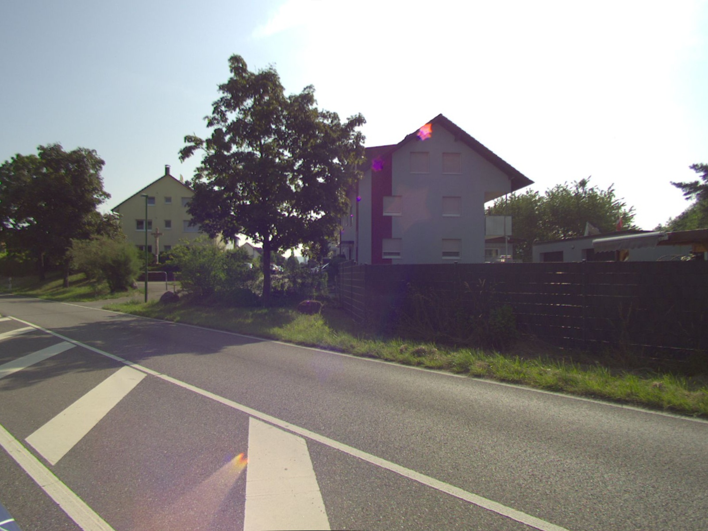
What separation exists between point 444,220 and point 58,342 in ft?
75.9

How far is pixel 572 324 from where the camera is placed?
859 cm

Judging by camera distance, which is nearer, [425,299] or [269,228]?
[425,299]

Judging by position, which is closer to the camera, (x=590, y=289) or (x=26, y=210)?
(x=590, y=289)

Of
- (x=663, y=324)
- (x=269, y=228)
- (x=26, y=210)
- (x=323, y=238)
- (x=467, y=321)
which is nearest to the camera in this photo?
(x=663, y=324)

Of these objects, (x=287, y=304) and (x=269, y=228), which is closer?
(x=269, y=228)

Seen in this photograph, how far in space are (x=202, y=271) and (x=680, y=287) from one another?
48.8 ft

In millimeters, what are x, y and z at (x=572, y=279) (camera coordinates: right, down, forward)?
(4065, 253, 8597)

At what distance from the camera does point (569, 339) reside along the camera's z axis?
868 cm

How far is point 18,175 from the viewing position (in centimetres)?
2944

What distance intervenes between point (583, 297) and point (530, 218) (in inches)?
1950

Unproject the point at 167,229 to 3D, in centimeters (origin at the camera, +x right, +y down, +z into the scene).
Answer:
(-2040, -383, 4669)

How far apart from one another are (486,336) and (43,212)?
32041 millimetres

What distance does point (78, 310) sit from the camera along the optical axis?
17524 mm

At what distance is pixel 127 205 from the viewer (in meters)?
45.8

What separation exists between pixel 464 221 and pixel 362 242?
6.58m

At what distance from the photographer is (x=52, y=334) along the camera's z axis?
984 centimetres

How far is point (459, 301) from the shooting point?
984 cm

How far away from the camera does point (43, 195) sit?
27.0 meters

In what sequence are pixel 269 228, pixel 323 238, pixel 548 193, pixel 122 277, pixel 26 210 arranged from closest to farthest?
pixel 269 228 → pixel 323 238 → pixel 122 277 → pixel 26 210 → pixel 548 193

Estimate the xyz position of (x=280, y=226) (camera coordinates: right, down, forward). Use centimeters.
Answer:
(-236, -122, 1404)

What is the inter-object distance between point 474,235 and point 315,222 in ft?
52.1

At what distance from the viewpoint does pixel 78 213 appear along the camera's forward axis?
28.6 m
